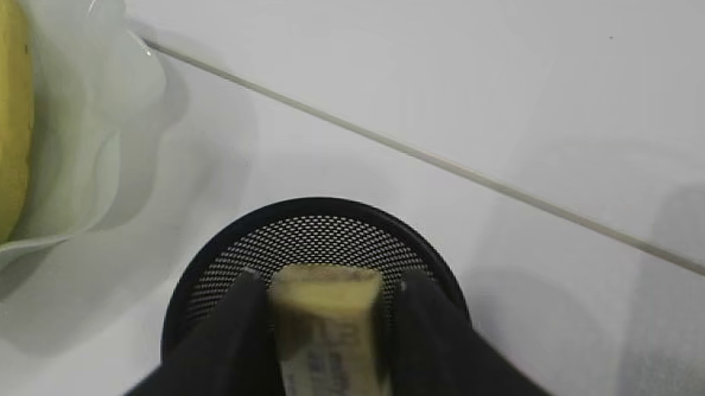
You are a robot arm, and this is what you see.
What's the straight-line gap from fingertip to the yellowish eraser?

about 1.4 cm

